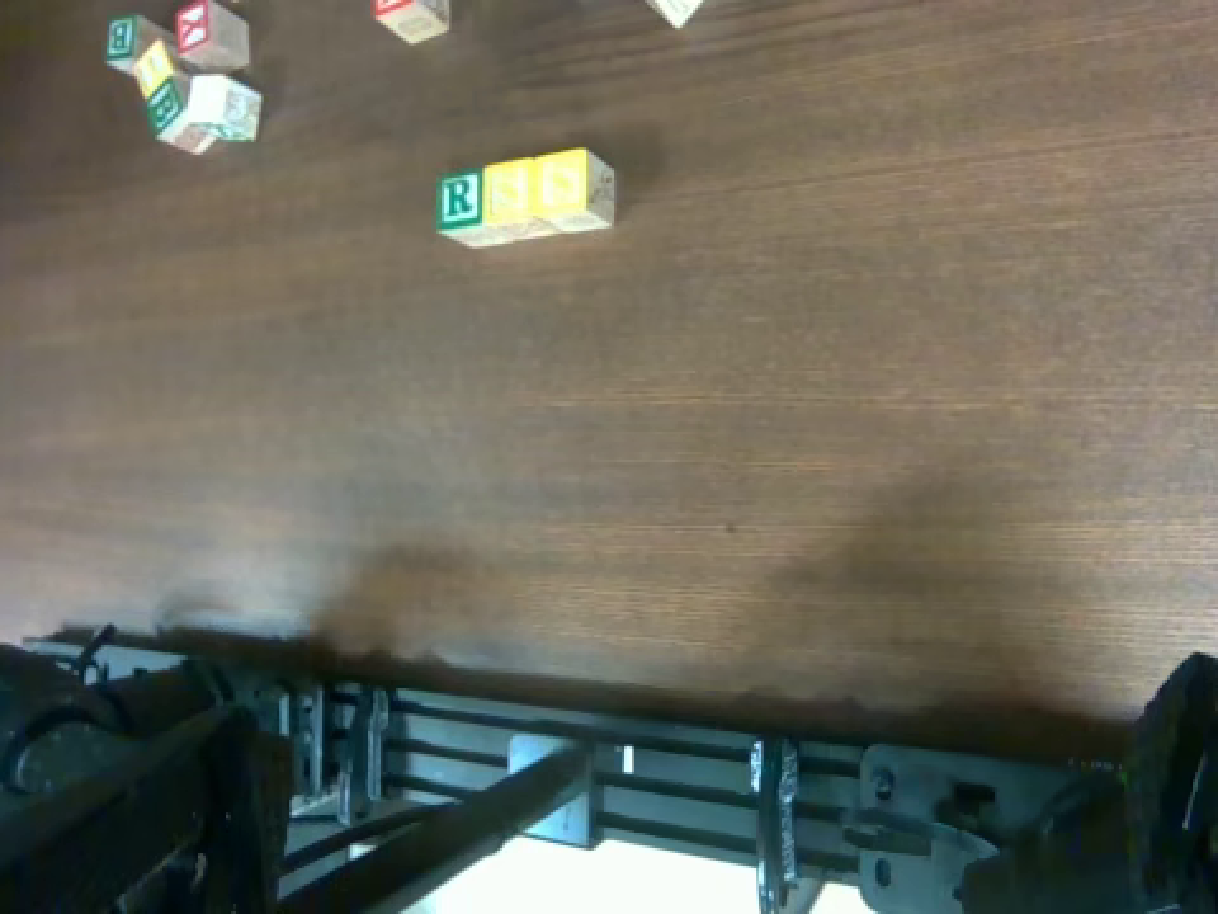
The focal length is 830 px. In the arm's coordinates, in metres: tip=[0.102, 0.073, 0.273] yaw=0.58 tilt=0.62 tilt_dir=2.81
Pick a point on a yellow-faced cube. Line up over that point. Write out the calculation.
Yellow-faced cube: at (577, 176)
Going straight down, the gripper lands at: (934, 569)
Error right in the image ≈ -0.162 m
Error up in the image ≈ 0.186 m
Image right, in the arm's axes = (cos(yaw), sin(yaw)) = (cos(0.58), sin(0.58)) = (0.836, 0.548)
Image up, in the arm's axes = (-sin(yaw), cos(yaw)) = (-0.548, 0.836)
Move = error right * image right + error up * image up = -0.162 * (0.836, 0.548) + 0.186 * (-0.548, 0.836) = (-0.237, 0.067) m
Target = tip + move = (0.102, 0.073) + (-0.237, 0.067) = (-0.135, 0.140) m
Length of the move = sqrt((-0.237)^2 + 0.067^2) = 0.246 m
Lined up already (within 0.02 m)? 0.246 >= 0.02, so no
